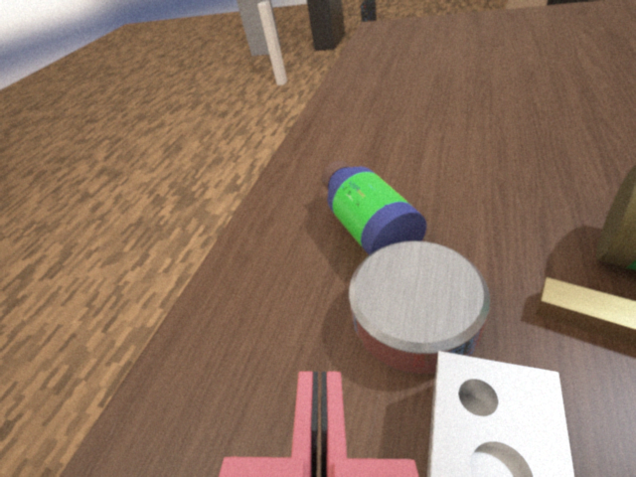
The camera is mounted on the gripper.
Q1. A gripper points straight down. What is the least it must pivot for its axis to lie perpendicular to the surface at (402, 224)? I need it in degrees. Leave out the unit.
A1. 90

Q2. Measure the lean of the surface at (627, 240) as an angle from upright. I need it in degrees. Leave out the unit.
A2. 12

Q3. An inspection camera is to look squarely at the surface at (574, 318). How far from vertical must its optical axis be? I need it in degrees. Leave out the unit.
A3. 90

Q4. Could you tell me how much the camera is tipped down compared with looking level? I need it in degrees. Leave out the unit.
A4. 44

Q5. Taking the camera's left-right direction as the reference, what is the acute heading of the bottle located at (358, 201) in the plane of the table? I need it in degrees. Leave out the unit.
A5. 64

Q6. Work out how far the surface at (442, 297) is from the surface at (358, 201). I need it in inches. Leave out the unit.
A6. 4

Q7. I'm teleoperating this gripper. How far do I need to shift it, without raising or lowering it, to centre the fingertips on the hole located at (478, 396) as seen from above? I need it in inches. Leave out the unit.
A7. 3

